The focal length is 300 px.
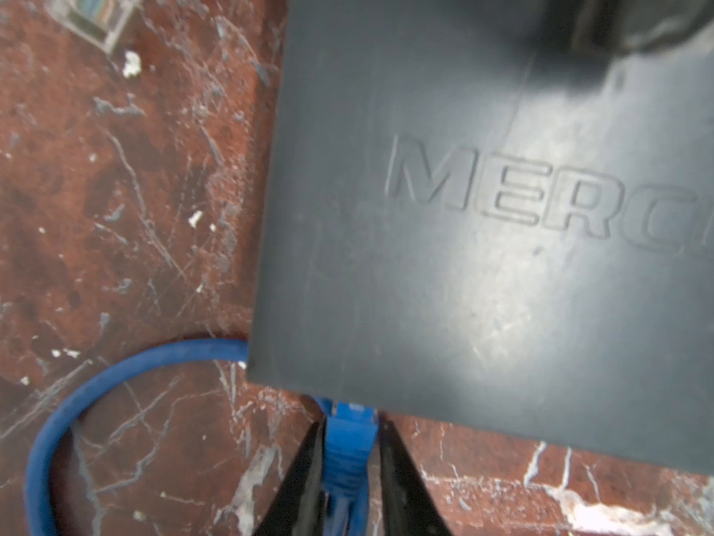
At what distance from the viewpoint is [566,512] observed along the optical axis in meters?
0.100

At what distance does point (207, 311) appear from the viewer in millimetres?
93

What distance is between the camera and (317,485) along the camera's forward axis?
71 millimetres

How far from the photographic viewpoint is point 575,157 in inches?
2.40

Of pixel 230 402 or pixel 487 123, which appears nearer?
pixel 487 123

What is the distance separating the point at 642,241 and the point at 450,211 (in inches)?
1.61

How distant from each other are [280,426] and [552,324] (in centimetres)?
8.4

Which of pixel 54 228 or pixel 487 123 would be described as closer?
pixel 487 123

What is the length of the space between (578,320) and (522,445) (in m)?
0.051

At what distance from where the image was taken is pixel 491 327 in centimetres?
6.8

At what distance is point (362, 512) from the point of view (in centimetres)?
8.8

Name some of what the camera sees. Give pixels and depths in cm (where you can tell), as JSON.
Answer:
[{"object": "blue cable", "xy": [66, 418]}, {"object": "blue plug", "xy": [349, 459], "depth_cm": 8.1}]

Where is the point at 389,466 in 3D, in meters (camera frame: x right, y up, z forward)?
(0.008, -0.045, 0.074)

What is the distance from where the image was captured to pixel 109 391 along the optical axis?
99mm

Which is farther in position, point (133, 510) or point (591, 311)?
point (133, 510)

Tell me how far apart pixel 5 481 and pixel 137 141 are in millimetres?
124

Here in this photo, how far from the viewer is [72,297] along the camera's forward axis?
0.309ft

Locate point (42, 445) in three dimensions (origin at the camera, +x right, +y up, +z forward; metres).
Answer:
(-0.106, -0.056, 0.100)
